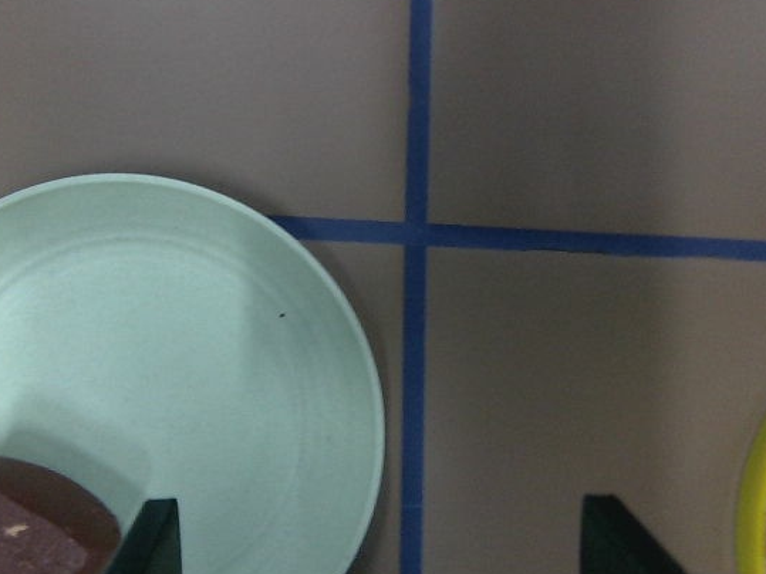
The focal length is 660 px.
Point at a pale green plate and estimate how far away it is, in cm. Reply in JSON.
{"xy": [124, 331], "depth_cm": 27.3}
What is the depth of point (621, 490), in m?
0.292
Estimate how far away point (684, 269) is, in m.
0.298
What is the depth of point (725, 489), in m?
0.296
